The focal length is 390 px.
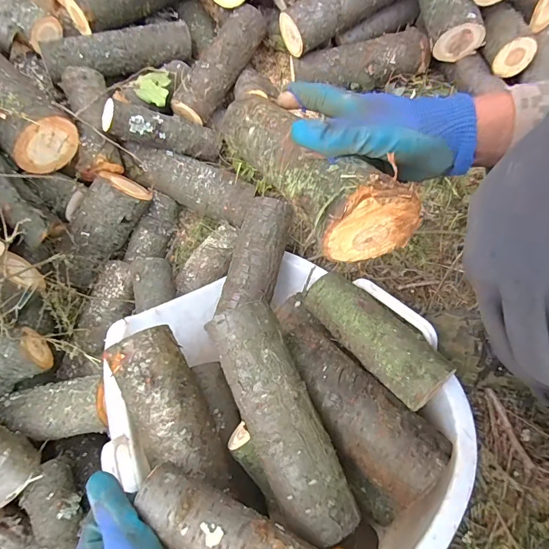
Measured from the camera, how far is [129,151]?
0.617 metres

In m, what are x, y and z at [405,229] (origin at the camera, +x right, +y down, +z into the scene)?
(0.109, -0.037, 0.323)

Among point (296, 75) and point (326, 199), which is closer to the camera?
point (326, 199)

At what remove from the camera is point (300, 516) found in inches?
14.16

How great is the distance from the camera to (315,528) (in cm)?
35.1

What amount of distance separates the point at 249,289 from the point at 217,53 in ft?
1.318

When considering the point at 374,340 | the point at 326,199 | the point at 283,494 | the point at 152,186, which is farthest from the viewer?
the point at 152,186

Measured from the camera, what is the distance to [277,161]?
0.348 metres

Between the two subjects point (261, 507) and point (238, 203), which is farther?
point (238, 203)

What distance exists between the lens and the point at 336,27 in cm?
64.5

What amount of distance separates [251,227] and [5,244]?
324 millimetres

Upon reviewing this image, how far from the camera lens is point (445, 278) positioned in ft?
1.953

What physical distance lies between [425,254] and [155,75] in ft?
1.709

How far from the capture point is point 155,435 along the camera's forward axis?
1.349ft

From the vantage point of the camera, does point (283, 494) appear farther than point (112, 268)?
No

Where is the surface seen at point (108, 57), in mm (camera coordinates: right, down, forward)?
(-269, -350, 627)

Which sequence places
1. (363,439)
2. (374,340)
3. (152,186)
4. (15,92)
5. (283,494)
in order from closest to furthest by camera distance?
(283,494), (363,439), (374,340), (15,92), (152,186)

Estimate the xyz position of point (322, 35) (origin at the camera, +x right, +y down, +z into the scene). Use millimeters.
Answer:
(79, -397, 647)

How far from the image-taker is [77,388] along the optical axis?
473 mm

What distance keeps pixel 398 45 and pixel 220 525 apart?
72.8 centimetres

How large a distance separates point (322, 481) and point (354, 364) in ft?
0.465

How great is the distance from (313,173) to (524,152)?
0.517 ft

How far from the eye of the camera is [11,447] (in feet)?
1.411
